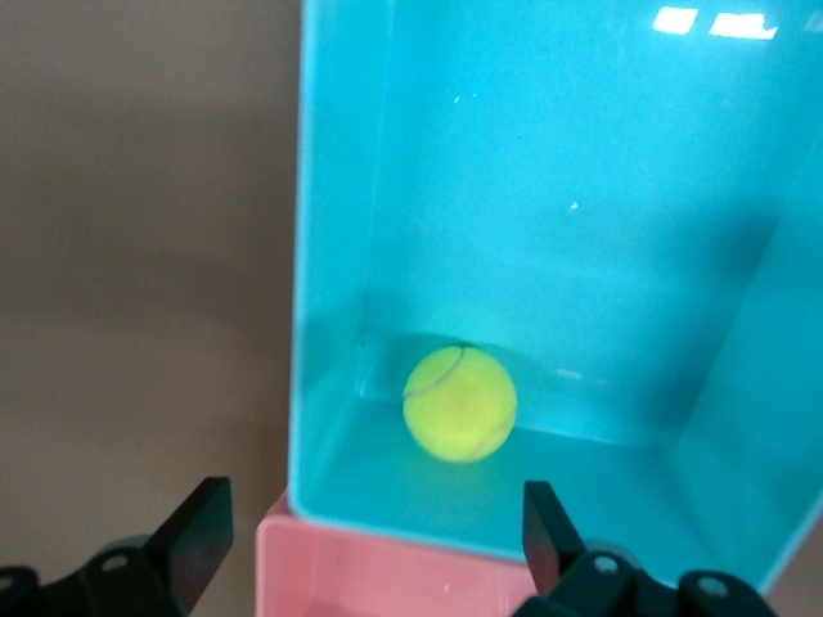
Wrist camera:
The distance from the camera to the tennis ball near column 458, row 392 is 10.7 inches.
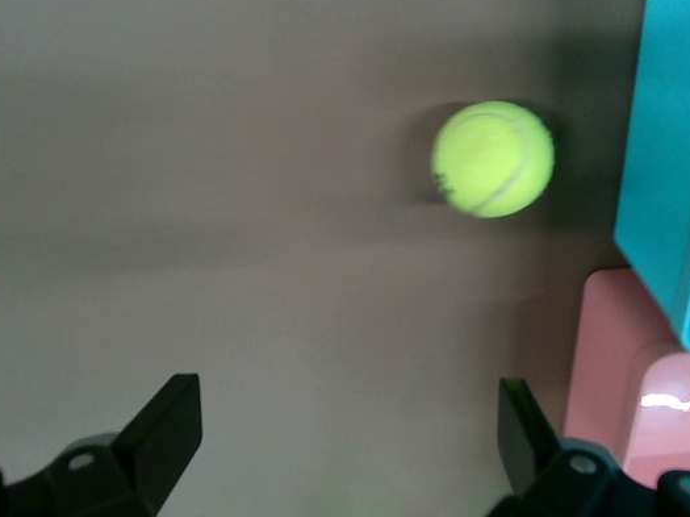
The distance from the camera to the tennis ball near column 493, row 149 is 11.0 inches.
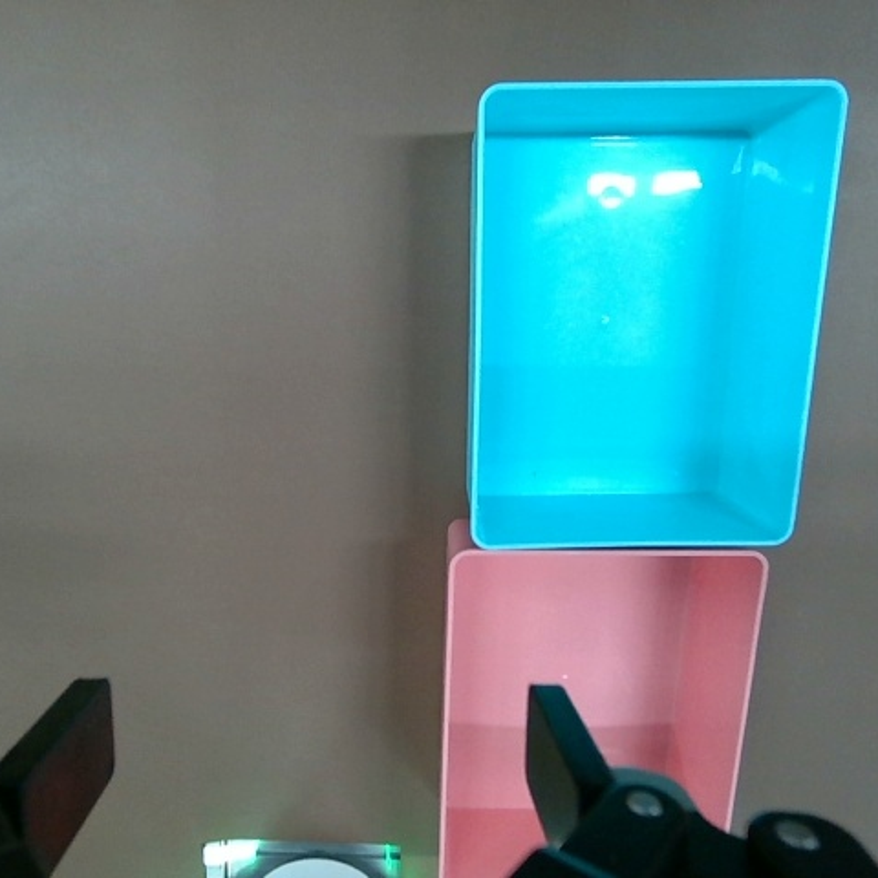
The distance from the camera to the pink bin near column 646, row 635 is 25.6 inches.
